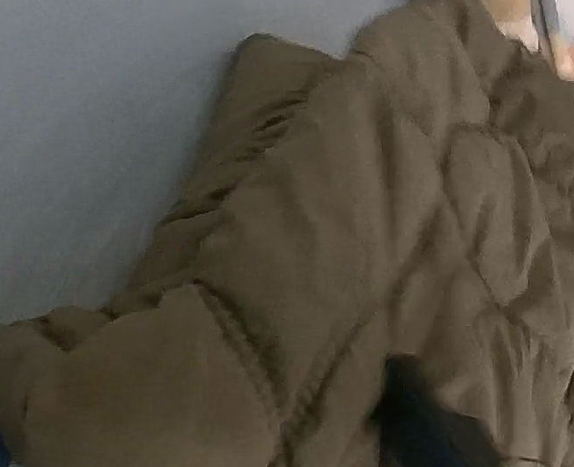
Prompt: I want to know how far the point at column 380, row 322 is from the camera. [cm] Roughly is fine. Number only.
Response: 12

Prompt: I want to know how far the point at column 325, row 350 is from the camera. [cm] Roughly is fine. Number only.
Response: 11

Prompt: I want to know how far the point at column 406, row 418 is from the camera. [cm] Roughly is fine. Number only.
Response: 10

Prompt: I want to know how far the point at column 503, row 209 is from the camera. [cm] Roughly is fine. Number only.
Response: 16

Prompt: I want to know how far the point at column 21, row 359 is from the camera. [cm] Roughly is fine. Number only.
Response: 9

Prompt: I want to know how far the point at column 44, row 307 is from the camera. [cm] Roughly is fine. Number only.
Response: 14

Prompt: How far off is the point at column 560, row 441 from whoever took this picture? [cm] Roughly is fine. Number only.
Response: 15

